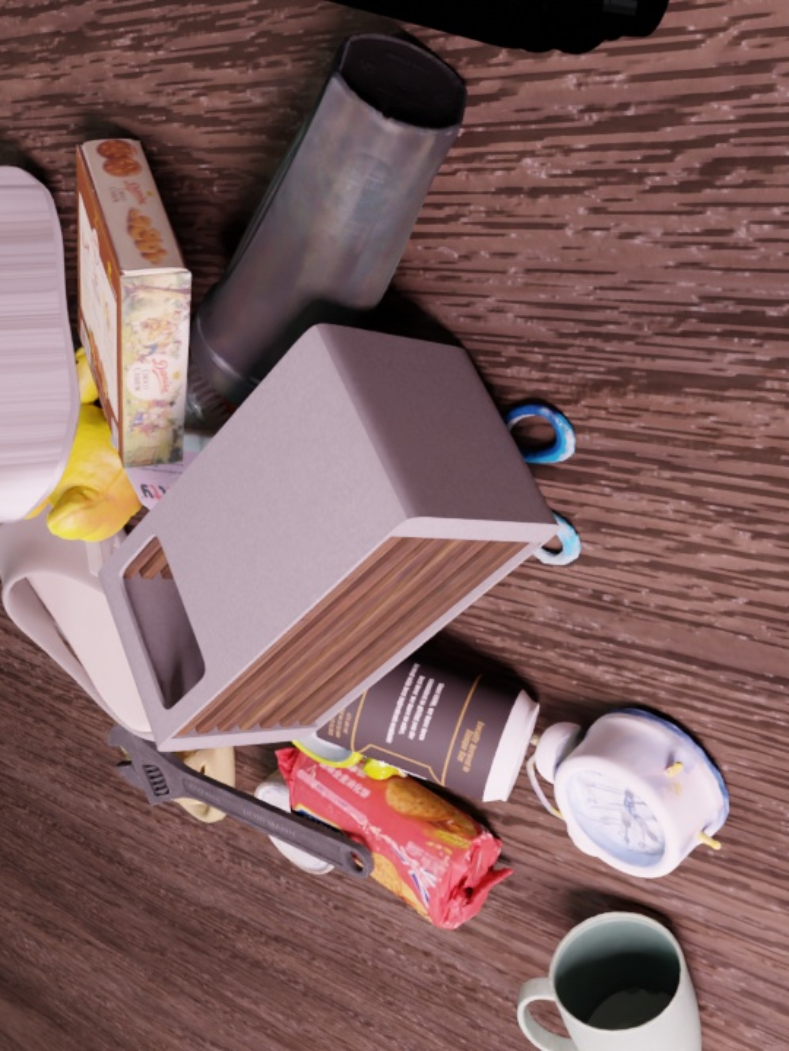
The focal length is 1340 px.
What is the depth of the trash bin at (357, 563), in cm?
72.6
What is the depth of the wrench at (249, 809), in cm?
98.2
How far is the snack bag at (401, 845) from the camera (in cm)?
93.5
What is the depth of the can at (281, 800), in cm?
103.3
